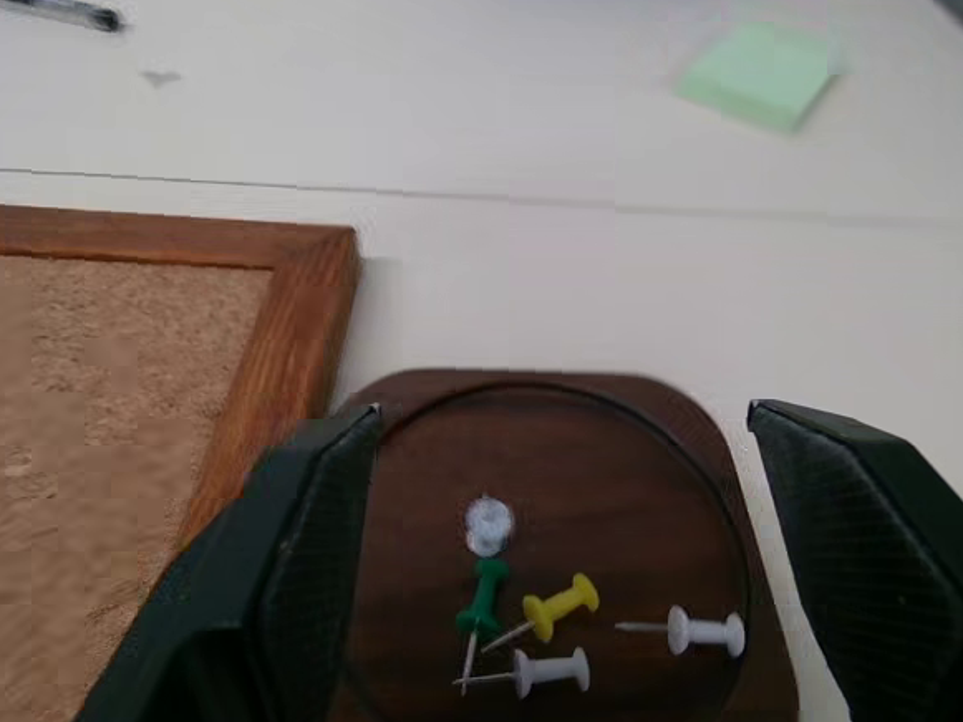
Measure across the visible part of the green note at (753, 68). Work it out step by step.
True size ~ 5.7 cm
Edge pixels: (705, 53), (822, 91)
Size in pixels = sqrt((822 - 705)**2 + (91 - 53)**2) = 123 px
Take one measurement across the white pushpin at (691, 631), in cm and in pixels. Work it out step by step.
True size ~ 2.6 cm
Edge pixels: (615, 627), (744, 634)
Size in pixels = sqrt((744 - 615)**2 + (634 - 627)**2) = 129 px
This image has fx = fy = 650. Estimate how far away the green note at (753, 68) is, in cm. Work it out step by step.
Depth = focal length * true size / size in pixels = 650 * 5.7 / 123 = 30.1 cm
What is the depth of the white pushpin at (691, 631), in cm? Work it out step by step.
Depth = focal length * true size / size in pixels = 650 * 2.6 / 129 = 13.1 cm
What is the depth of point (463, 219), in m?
0.22
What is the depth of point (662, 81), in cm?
29.0
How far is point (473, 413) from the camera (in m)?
0.16
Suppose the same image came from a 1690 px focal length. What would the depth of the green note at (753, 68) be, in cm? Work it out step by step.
Depth = focal length * true size / size in pixels = 1690 * 5.7 / 123 = 78.3 cm
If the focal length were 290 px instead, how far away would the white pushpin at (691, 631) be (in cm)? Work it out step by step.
Depth = focal length * true size / size in pixels = 290 * 2.6 / 129 = 5.8 cm
